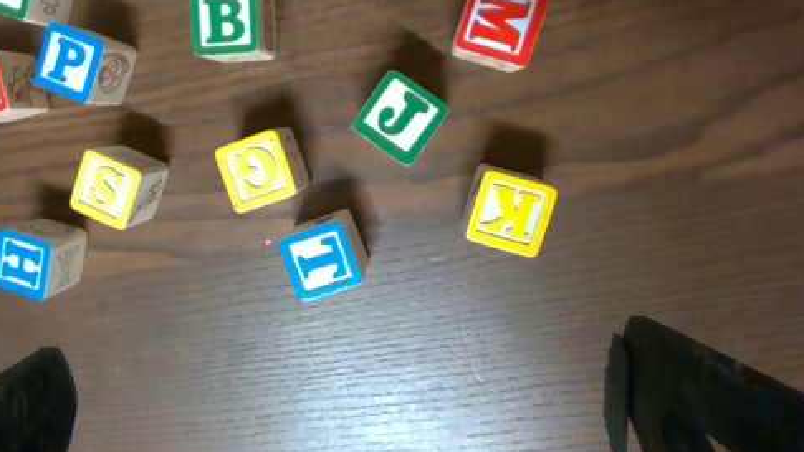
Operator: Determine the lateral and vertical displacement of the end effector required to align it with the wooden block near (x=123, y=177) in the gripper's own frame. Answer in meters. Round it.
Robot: 0.10 meters left; 0.03 meters down.
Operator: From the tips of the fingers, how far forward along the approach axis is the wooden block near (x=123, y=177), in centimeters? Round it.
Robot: Around 15 centimeters.
